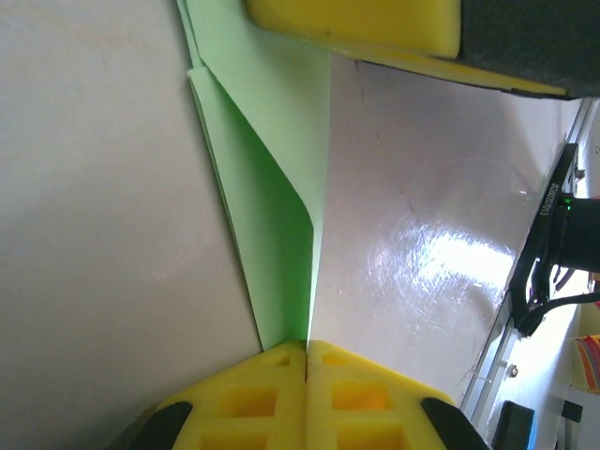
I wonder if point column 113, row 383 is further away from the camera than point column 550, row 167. No.
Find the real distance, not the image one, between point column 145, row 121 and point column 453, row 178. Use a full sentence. A straight line from point column 145, row 121 to point column 453, row 178 would be 14 centimetres long.
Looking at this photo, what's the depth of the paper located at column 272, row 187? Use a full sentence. The picture puts the paper located at column 272, row 187 at a depth of 8 centimetres.
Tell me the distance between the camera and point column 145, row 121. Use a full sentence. The z-distance from the camera to point column 145, row 121 is 6 centimetres.
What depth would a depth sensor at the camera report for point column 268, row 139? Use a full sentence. The z-distance from the camera to point column 268, row 139 is 8 centimetres.
